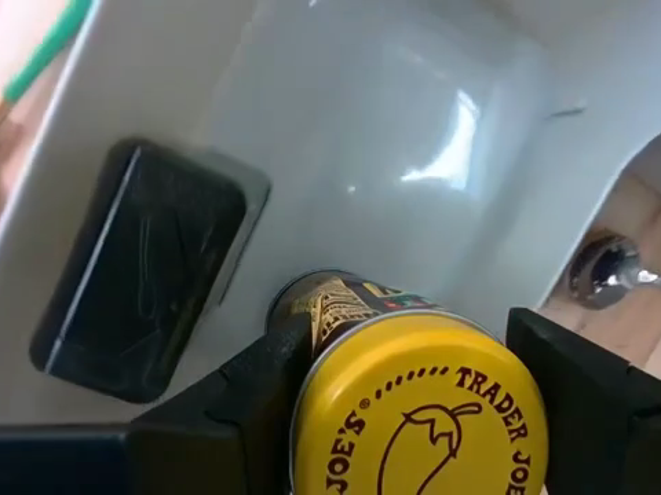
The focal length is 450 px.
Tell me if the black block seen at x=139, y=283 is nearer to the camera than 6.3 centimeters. No
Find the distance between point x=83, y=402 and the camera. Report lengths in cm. 10.8 centimeters
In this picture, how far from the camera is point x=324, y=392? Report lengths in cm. 7.2 centimeters
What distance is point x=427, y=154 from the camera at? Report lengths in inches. 7.1 inches
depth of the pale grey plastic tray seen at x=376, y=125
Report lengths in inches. 7.0 inches
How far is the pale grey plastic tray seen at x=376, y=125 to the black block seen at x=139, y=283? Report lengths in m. 0.113 meters
